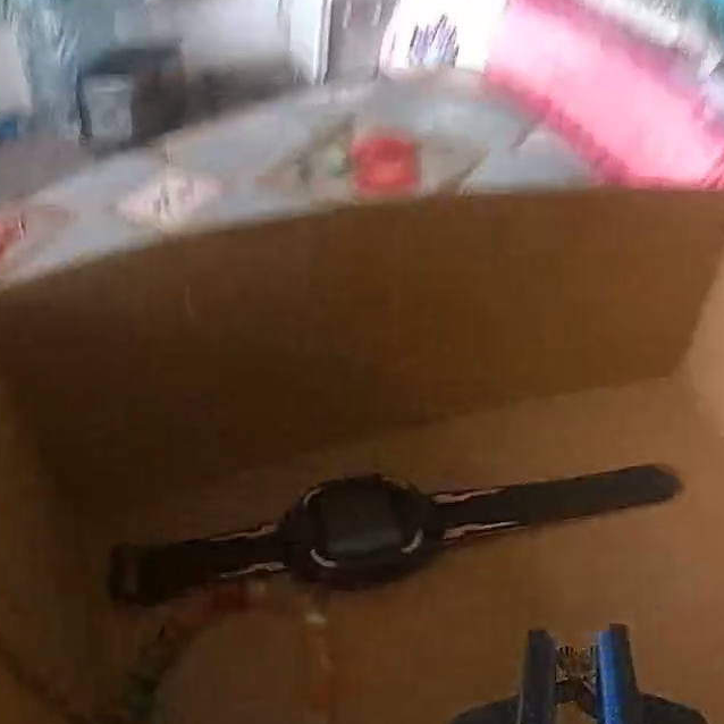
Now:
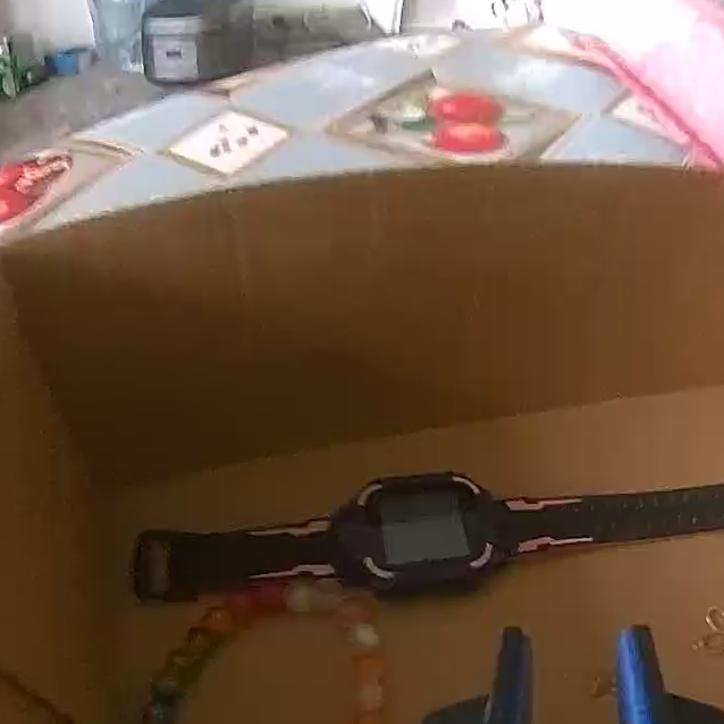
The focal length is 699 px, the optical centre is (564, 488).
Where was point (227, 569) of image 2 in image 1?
[191, 571]
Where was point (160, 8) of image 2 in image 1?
[93, 70]
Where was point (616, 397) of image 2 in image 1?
[530, 399]
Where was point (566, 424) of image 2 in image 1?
[485, 426]
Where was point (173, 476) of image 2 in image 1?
[139, 495]
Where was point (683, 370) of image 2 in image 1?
[589, 369]
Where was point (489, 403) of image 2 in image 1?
[414, 412]
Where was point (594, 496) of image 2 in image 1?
[512, 486]
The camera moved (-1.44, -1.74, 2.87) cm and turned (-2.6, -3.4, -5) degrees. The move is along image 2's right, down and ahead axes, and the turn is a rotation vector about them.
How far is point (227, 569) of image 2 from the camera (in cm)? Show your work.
In image 1: (191, 571)
Lens distortion: too large to triangulate
Depth ≈ 20.5 cm
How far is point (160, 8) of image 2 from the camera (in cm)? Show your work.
In image 1: (93, 70)
Lens distortion: too large to triangulate
Depth ≈ 109.9 cm
